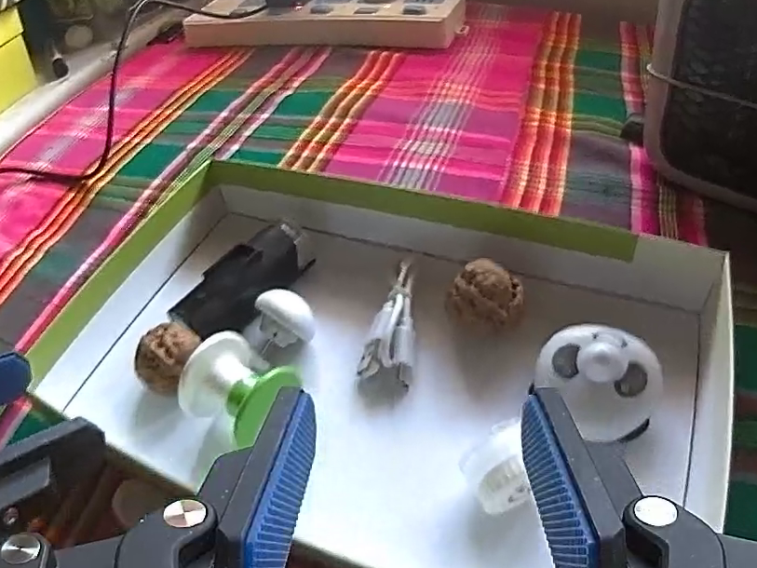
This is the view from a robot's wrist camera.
Which of the walnut at column 487, row 295 and the power strip is at the greater distance from the camera?

the power strip

open gripper how much for the walnut at column 487, row 295?

2.7 cm

Compute the norm of the vector from the power strip at column 336, row 19 to the walnut at column 487, row 295.

32.3 cm

